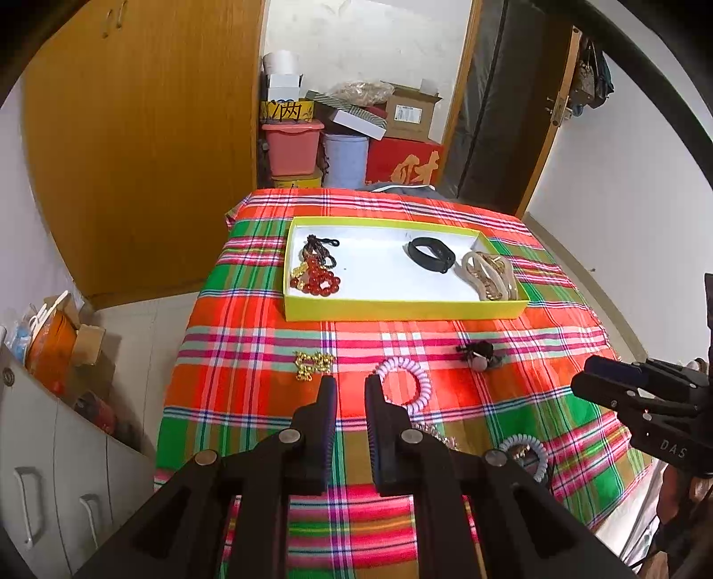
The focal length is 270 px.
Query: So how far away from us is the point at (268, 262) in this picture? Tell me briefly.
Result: Looking through the camera, the point at (268, 262) is about 12.5 inches away.
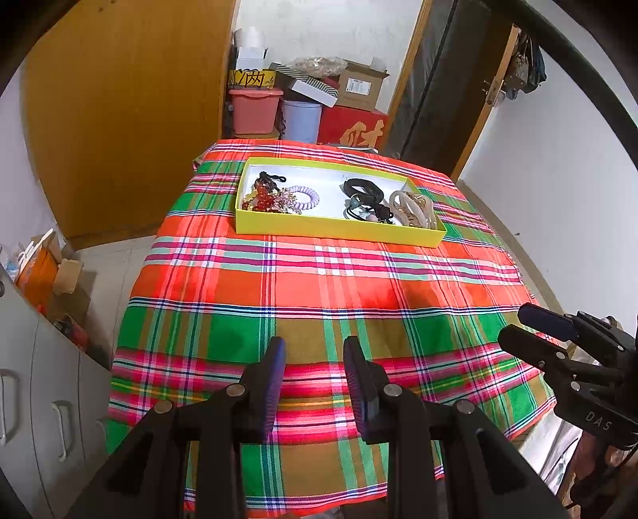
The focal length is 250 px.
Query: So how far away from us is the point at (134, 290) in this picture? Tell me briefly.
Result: Looking through the camera, the point at (134, 290) is about 7.8 inches away.
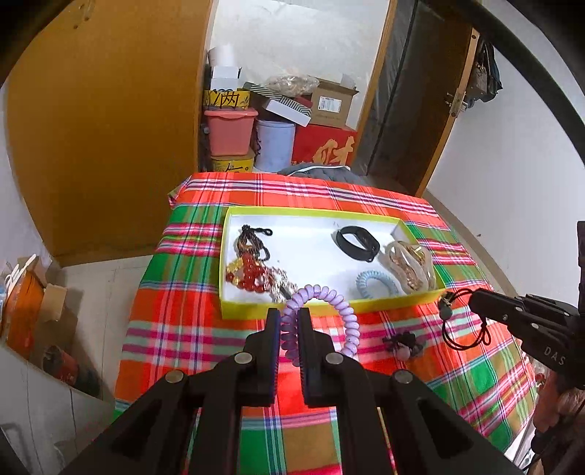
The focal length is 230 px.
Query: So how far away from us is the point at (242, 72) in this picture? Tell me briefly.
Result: Looking through the camera, the point at (242, 72) is about 29.9 inches away.
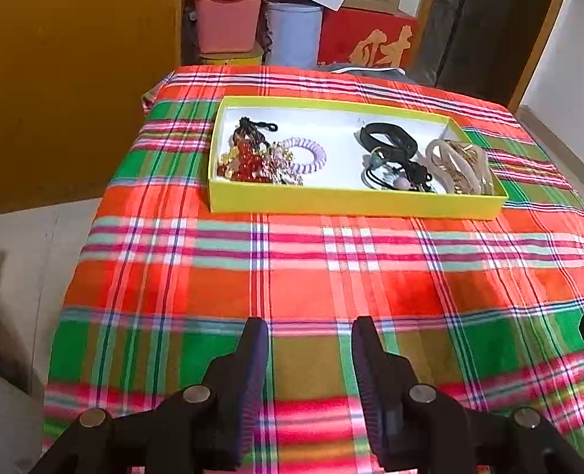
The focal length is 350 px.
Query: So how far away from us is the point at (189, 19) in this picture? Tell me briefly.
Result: Looking through the camera, the point at (189, 19) is about 30.1 inches away.
